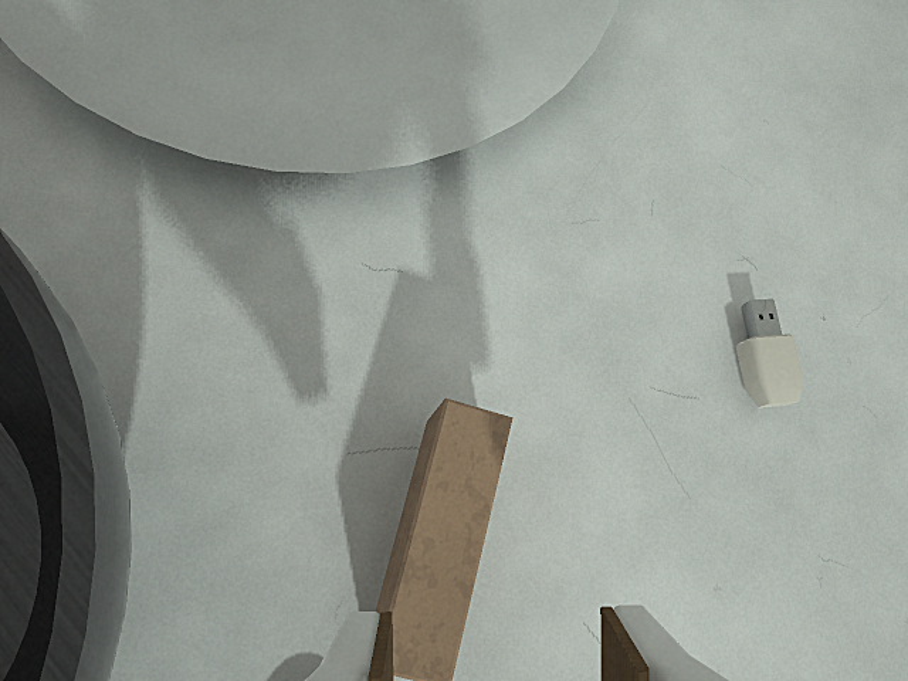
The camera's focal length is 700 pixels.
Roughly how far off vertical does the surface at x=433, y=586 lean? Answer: 90°
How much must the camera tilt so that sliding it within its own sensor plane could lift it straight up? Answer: 71°
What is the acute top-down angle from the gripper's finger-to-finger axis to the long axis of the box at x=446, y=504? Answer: 74°
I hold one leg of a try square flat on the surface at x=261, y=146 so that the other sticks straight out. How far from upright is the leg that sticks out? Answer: 9°
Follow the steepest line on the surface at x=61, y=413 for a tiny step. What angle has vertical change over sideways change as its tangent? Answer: 0°
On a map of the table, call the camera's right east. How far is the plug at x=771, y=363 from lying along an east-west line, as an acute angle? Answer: 84°
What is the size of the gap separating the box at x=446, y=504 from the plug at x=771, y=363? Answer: 0.083 m
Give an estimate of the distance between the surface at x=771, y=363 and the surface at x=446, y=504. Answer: 0.112 m
